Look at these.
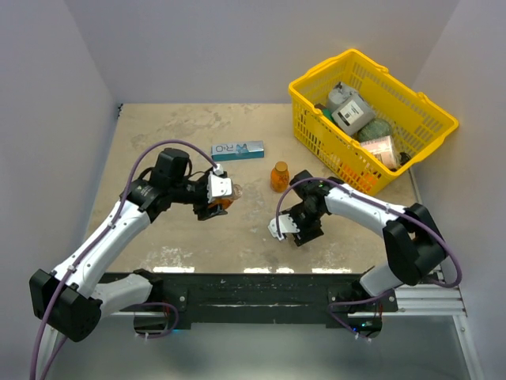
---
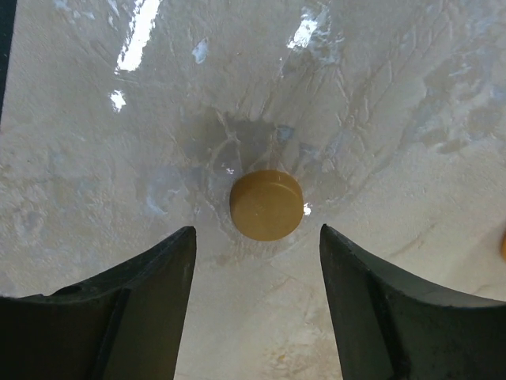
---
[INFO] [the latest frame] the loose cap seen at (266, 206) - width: 0.039 m
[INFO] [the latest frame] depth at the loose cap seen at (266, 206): 0.165 m
